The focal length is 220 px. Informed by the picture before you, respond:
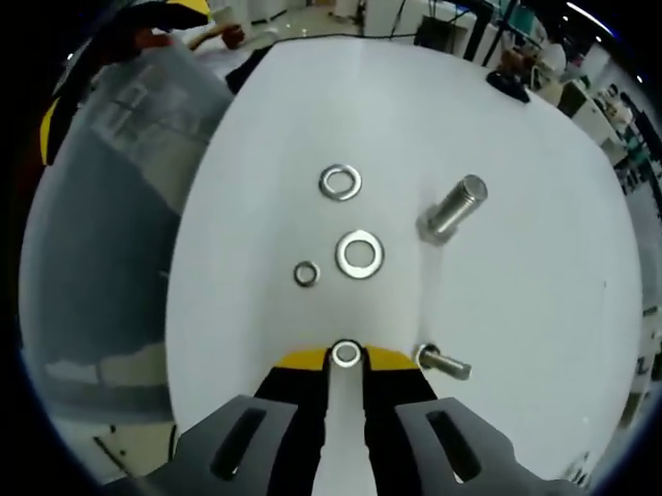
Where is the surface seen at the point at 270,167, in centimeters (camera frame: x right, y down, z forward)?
(-6.2, -7.7, 18.2)

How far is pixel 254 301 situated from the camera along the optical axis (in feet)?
0.497

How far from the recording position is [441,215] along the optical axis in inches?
5.28

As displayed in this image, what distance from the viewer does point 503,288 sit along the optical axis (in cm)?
14.9

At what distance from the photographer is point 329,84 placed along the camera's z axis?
0.219 metres

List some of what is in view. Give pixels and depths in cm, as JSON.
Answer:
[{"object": "small washer", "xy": [347, 354], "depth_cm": 12.5}, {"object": "small upright bolt", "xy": [444, 362], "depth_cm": 10.2}]

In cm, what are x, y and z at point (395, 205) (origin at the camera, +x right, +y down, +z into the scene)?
(4.6, -3.8, 16.9)

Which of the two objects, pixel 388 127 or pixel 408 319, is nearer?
pixel 408 319

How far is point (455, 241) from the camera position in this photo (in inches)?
6.32

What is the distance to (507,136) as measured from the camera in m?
0.198

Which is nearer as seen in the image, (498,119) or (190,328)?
(190,328)

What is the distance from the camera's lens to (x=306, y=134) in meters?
0.192

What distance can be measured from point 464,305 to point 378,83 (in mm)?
274

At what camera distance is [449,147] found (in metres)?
0.187

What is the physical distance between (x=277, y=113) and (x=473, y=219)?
230mm

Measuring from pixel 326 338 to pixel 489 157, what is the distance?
0.246 metres

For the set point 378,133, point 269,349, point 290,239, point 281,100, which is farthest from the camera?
point 281,100

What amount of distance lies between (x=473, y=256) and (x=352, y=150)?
14.1 centimetres
